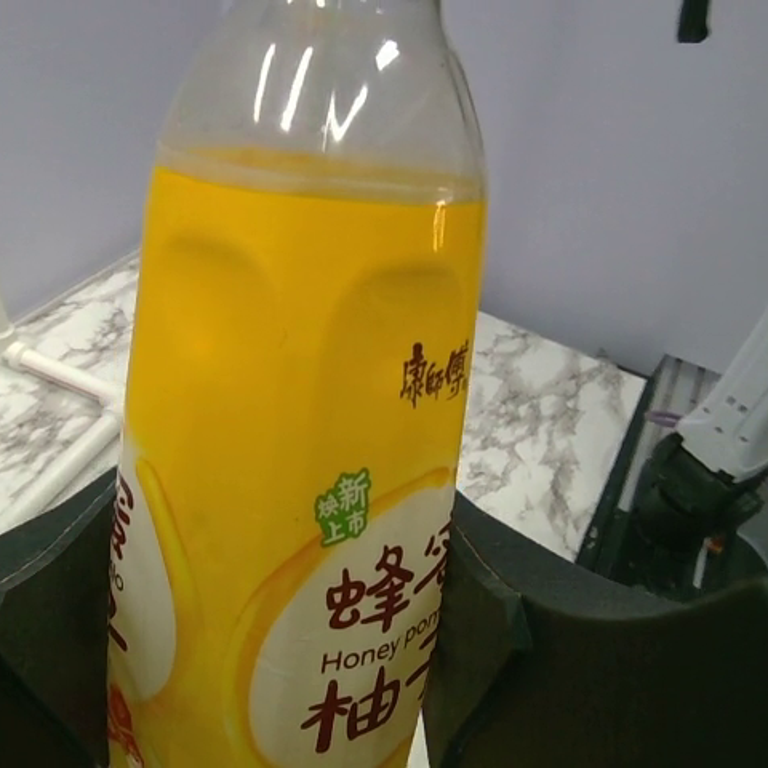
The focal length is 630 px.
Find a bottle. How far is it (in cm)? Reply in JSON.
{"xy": [316, 231], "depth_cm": 7.5}
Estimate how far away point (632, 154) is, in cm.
72.8
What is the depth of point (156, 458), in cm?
8.9
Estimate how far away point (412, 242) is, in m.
0.078
